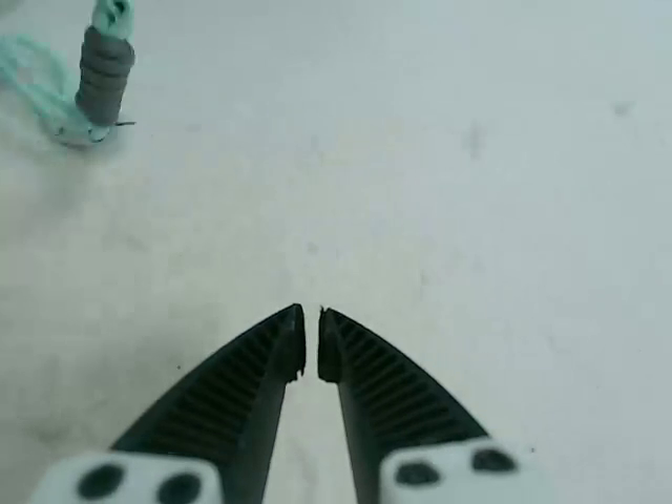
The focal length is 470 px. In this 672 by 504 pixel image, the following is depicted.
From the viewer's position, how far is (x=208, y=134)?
0.277 meters

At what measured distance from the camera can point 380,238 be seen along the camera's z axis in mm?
268

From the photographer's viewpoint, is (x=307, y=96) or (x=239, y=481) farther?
(x=307, y=96)

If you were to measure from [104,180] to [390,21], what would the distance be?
9.59 inches

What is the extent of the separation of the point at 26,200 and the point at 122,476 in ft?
0.696

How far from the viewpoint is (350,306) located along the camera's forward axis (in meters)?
0.242

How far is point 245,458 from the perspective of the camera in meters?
0.089

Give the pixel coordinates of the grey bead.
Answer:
[105,65]

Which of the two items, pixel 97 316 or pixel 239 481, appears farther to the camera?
pixel 97 316

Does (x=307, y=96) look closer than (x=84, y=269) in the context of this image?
No

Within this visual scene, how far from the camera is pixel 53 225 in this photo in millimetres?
230

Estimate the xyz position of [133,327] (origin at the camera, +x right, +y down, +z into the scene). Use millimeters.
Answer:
(-95, 34, 213)

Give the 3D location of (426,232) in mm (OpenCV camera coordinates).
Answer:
(47, -12, 278)

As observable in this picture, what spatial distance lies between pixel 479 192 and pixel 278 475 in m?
0.201

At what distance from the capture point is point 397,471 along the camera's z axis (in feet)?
0.249

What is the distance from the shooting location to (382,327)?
9.48 inches

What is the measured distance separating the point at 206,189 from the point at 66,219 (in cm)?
6.8

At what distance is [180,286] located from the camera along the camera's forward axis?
226mm
